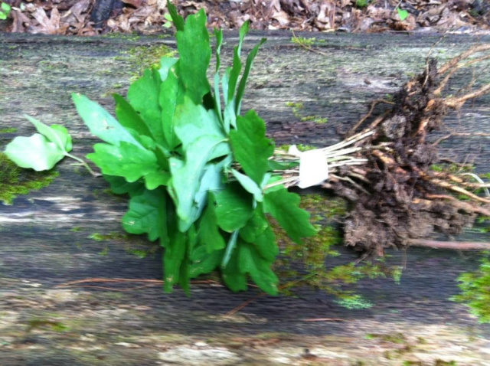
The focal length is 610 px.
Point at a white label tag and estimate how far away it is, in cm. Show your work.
Location: (311, 167)
Endpoints: (294, 145), (318, 184)
Size in the image = √((318 − 294)² + (184 − 145)²) = 46 px
True size ≈ 3.4 cm
Depth = focal length × true size ÷ size in the image = 610 × 3.4 ÷ 46 = 45.1 cm
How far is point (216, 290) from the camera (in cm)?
42.5
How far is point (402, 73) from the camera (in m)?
0.558
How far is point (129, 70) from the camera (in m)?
0.572
